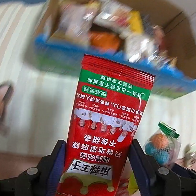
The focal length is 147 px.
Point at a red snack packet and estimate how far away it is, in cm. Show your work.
Position in the image: (107, 130)
Edge pixels: (69, 127), (131, 141)
Span in the image = sqrt((131 - 69)**2 + (141 - 127)**2) = 64 px
Real span ~ 4.6 cm
Distance from the camera = focal length * real span / span in the image = 147 * 4.6 / 64 = 10.6 cm
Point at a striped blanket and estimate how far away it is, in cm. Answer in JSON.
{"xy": [0, 56], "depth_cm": 23.4}
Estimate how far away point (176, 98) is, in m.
0.34
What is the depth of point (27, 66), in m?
0.25
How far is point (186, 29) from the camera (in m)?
0.29
